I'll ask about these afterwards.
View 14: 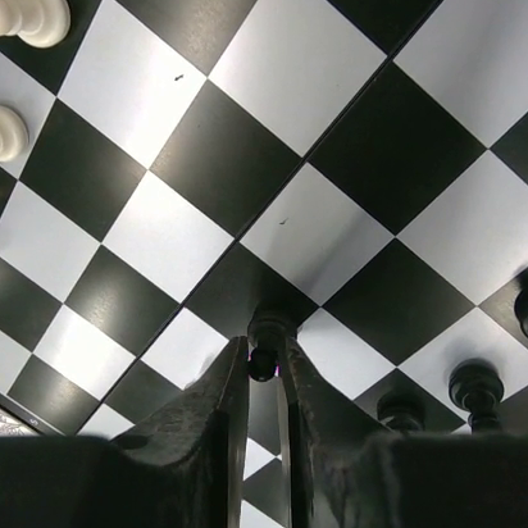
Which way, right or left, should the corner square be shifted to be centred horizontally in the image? Left
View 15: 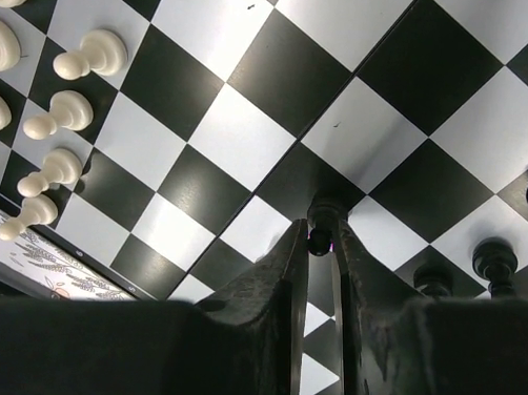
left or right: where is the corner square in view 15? Right
